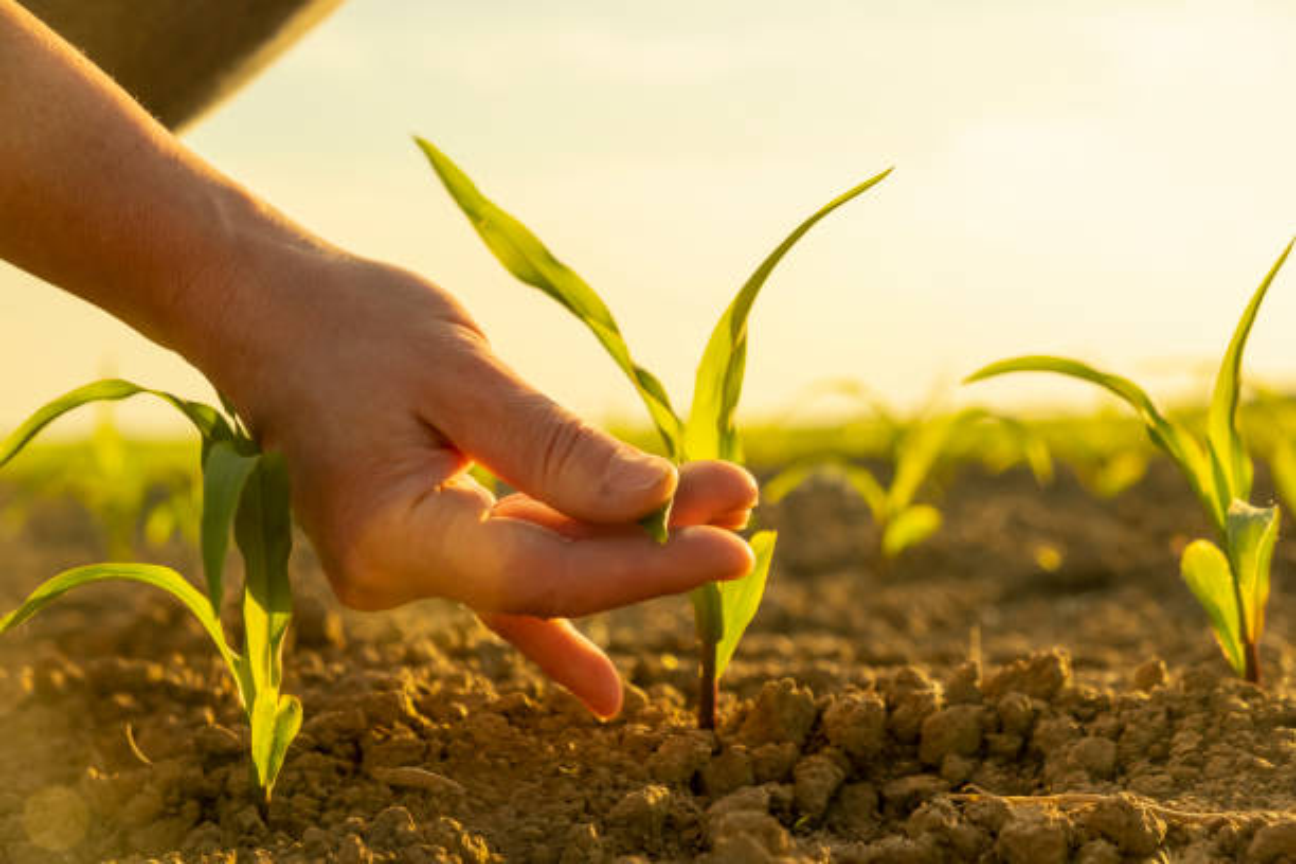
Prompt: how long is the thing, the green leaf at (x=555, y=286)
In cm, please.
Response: 11.2 centimetres.

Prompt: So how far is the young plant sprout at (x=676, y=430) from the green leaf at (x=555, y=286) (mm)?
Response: 54 millimetres.

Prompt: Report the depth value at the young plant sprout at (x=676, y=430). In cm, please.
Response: 53.1 centimetres.

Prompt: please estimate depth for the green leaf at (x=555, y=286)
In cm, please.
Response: 51.2 centimetres.

